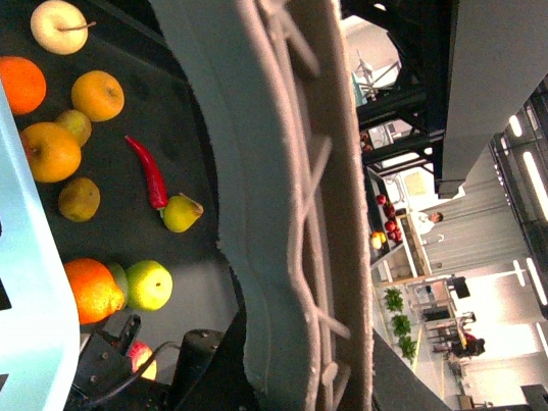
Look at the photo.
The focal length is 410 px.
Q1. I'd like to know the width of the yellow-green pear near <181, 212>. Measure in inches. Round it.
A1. approximately 3 in

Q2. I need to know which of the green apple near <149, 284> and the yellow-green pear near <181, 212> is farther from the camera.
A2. the yellow-green pear

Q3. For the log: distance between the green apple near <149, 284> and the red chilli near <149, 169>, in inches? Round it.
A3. approximately 9 in

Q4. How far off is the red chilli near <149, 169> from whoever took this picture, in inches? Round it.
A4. approximately 30 in

